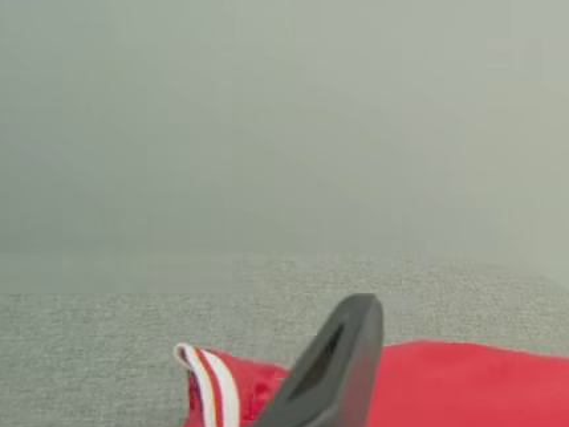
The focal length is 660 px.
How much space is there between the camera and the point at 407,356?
289 mm

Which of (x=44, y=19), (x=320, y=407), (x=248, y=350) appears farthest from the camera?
(x=44, y=19)

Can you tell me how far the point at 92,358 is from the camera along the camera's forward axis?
0.345m

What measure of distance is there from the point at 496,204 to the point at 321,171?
7.93 inches

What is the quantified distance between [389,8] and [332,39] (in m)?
0.059

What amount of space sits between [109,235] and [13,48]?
0.194m

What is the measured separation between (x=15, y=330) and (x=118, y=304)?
48mm

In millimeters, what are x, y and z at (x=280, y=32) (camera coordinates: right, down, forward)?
(-1, -161, 624)

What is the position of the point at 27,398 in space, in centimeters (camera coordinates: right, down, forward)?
(-10.9, 8.2, 32.1)

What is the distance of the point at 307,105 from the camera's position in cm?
66.0

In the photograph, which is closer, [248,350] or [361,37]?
[248,350]

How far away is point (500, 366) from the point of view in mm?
285

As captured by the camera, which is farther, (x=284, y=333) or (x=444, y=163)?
(x=444, y=163)

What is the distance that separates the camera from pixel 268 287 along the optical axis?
0.404 metres

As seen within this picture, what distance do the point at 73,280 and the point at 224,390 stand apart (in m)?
0.173

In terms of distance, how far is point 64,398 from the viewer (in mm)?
322

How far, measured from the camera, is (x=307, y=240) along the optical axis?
739mm

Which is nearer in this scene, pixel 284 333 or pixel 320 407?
pixel 320 407

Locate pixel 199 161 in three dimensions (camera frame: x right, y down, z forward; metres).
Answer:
(-0.078, -0.049, 0.691)

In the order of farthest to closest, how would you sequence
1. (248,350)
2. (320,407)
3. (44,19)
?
(44,19) → (248,350) → (320,407)

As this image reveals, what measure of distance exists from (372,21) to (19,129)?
32.8 centimetres

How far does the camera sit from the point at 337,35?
2.049ft

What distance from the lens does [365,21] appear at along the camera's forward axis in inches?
24.31
